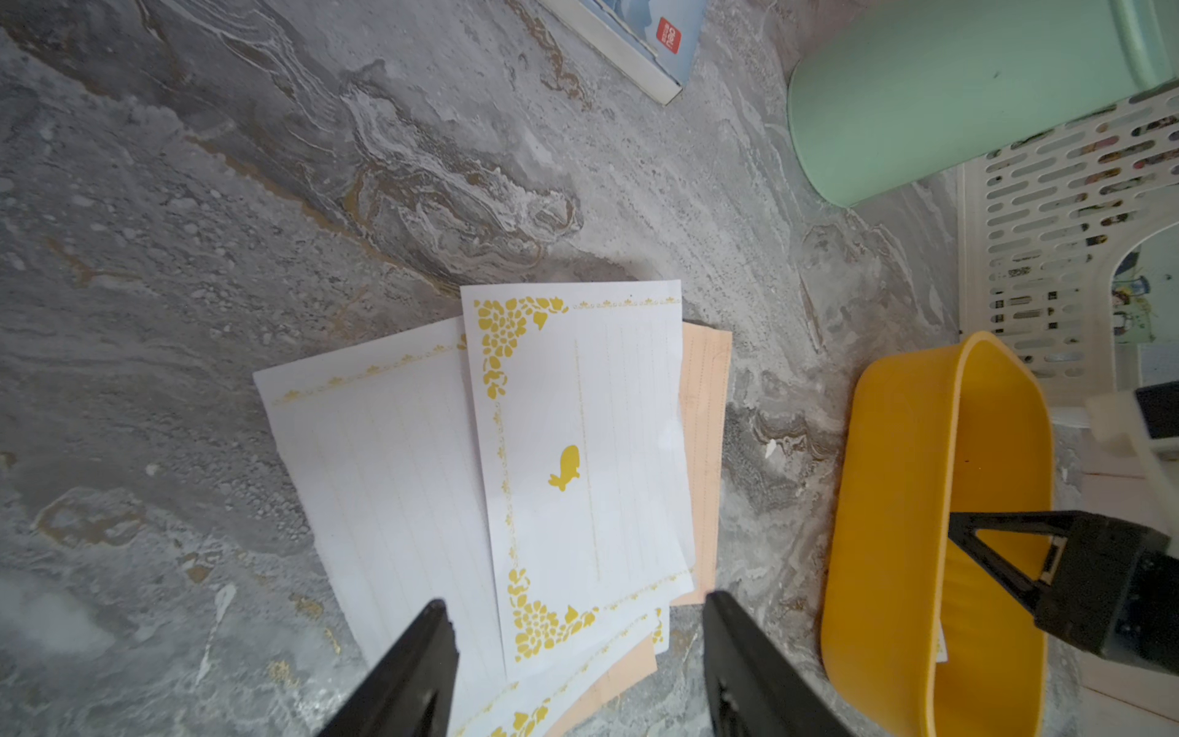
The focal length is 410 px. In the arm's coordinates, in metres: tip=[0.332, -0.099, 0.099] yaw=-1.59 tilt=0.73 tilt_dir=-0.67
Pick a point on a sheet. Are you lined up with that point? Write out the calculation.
Sheet: at (575, 354)
Spot straight below the gripper: (486, 532)
Offset right in the image ≈ 0.036 m
Offset up in the image ≈ 0.067 m
Image right, in the arm's axes = (cos(yaw), sin(yaw)) = (cos(-1.59), sin(-1.59)) = (-0.019, -1.000)
Image up, in the arm's axes = (-sin(yaw), cos(yaw)) = (1.000, -0.019)
Move = offset right × image right + offset up × image up = 0.036 × (-0.019, -1.000) + 0.067 × (1.000, -0.019) = (0.066, -0.037) m
Goal = tip + move = (0.332, -0.099) + (0.066, -0.037) = (0.398, -0.136) m
Distance to move = √(0.066² + (-0.037)²) = 0.076 m
Lined up (within 0.02 m)? 0.076 ≥ 0.02, so no
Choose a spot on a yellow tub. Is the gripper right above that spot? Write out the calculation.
Yellow tub: at (952, 431)
Spot straight below the gripper: (486, 532)
Offset right in the image ≈ 0.236 m
Offset up in the image ≈ 0.034 m
Image right, in the arm's axes = (cos(yaw), sin(yaw)) = (cos(-1.59), sin(-1.59)) = (-0.019, -1.000)
Image up, in the arm's axes = (-sin(yaw), cos(yaw)) = (1.000, -0.019)
Move = offset right × image right + offset up × image up = 0.236 × (-0.019, -1.000) + 0.034 × (1.000, -0.019) = (0.030, -0.237) m
Goal = tip + move = (0.332, -0.099) + (0.030, -0.237) = (0.362, -0.336) m
Distance to move = √(0.030² + (-0.237)²) = 0.239 m
Lined up (within 0.02 m)? 0.239 ≥ 0.02, so no
